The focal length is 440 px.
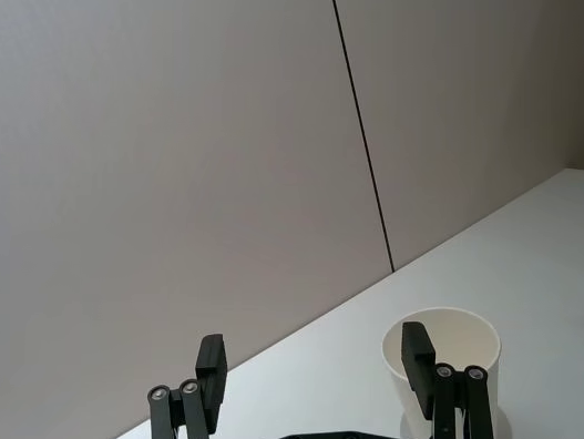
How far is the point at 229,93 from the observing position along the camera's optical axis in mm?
464

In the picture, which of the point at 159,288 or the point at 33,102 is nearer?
the point at 33,102

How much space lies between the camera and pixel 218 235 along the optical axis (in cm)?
49.5

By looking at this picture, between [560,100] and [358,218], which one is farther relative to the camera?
[560,100]

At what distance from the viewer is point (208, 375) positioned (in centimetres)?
17.0

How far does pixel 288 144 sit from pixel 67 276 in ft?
0.89

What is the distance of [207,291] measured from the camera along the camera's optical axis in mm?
503

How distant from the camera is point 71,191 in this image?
0.41 meters

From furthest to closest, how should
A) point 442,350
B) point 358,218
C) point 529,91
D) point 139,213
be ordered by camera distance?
point 529,91 → point 358,218 → point 139,213 → point 442,350

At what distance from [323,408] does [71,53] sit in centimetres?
41.5

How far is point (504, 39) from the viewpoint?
0.62 metres

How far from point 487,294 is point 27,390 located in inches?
20.19

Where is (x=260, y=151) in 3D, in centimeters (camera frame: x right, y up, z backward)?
(-3.5, 7.8, -49.6)

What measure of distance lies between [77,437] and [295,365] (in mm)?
240

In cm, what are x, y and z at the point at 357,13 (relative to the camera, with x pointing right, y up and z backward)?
(7.9, 24.8, -51.3)

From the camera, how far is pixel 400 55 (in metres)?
0.56

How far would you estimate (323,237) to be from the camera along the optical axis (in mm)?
565

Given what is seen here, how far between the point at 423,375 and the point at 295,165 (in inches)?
15.00

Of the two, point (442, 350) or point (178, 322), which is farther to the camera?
point (178, 322)

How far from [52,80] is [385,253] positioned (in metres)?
0.45

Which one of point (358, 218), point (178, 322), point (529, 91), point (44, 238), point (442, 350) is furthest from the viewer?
point (529, 91)

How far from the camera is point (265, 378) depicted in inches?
19.99

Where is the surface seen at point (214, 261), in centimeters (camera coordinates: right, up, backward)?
(-8.8, -4.7, -49.9)
